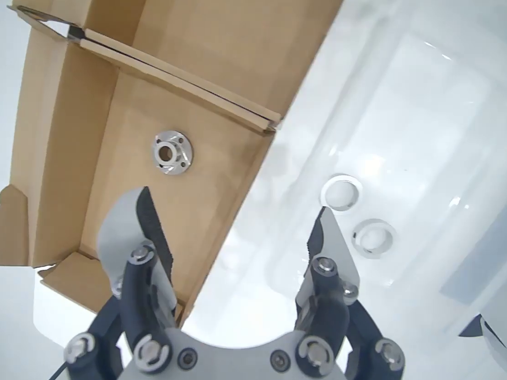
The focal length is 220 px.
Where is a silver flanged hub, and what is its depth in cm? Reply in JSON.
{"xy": [172, 149], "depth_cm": 26.1}
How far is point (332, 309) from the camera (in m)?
0.073
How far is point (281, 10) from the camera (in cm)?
22.3
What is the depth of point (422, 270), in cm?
27.2
